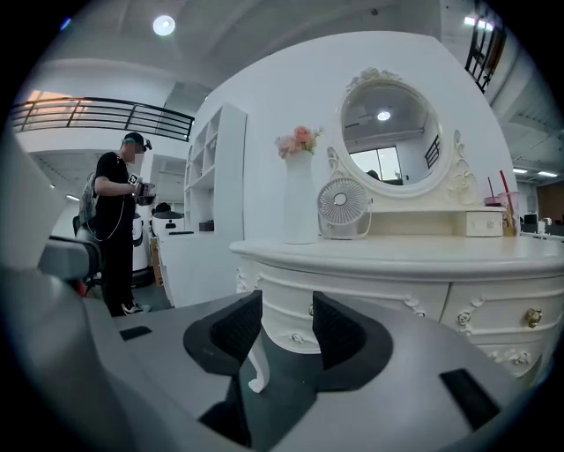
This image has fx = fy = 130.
[request] Tell me if the spot at (196, 149) is beyond 2.2 metres from the camera. Answer in JSON.
[reply] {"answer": false}
[request] Which lies at the greater depth: the spot at (363, 209) or the spot at (251, 124)? Answer in JSON.
[reply] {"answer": "spot at (251, 124)"}
[request] camera to the spot at (192, 229) longer than camera to the spot at (160, 227)? Answer in JSON.
[reply] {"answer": false}
[request] Give me the range from the camera to the spot at (309, 298). Measure in m. Answer in JSON.
[reply] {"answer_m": 0.215}
[request] Find the depth of the spot at (395, 145). Measure in m. Answer in JSON.
[reply] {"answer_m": 0.445}
